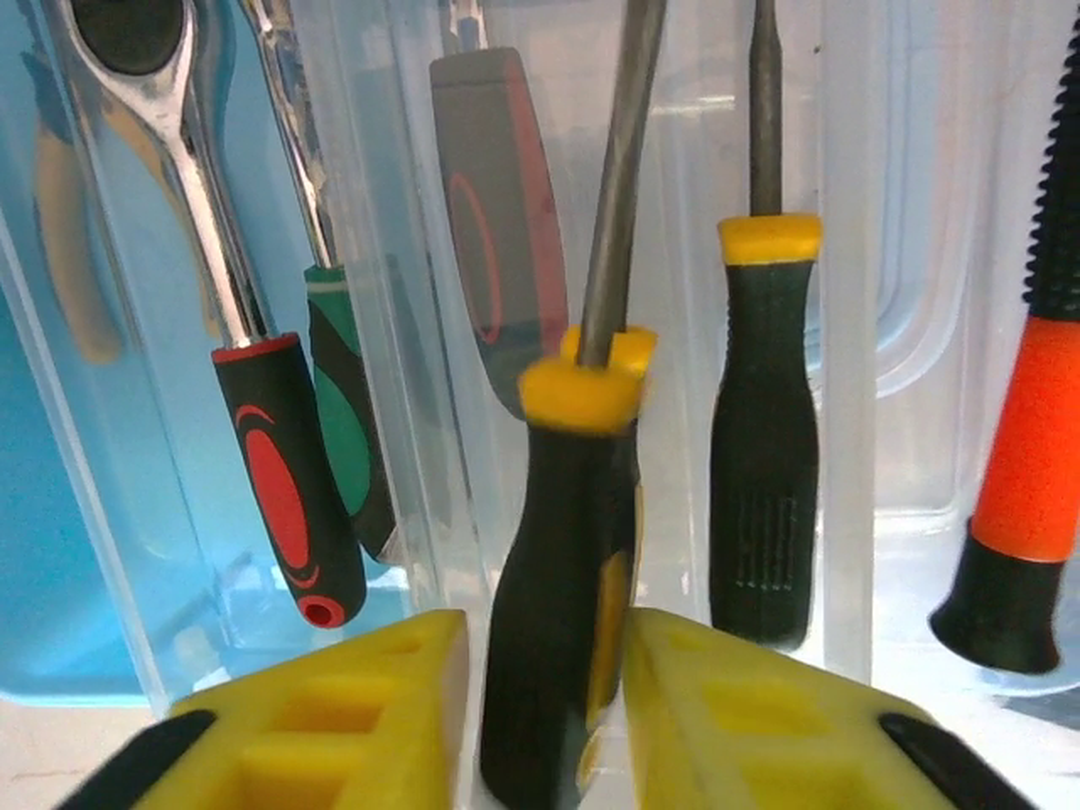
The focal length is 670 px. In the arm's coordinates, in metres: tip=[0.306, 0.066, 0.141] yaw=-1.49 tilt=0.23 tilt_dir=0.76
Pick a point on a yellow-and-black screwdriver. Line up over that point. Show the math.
Yellow-and-black screwdriver: at (557, 557)
Spot straight below the gripper: (546, 641)
Offset right in the picture ≈ 0.002 m
Offset up in the picture ≈ 0.018 m
Picture right, in the arm's axes = (cos(yaw), sin(yaw)) = (cos(-1.49), sin(-1.49)) = (0.081, -0.997)
Picture up, in the arm's axes = (-sin(yaw), cos(yaw)) = (0.997, 0.081)
Move = offset right · picture right + offset up · picture up = 0.002 · (0.081, -0.997) + 0.018 · (0.997, 0.081) = (0.018, -0.001) m
Target = tip + move = (0.306, 0.066) + (0.018, -0.001) = (0.324, 0.065) m
Distance to move = √(0.018² + (-0.001)²) = 0.018 m
Already lined up (within 0.02 m)? 0.018 < 0.02, so yes
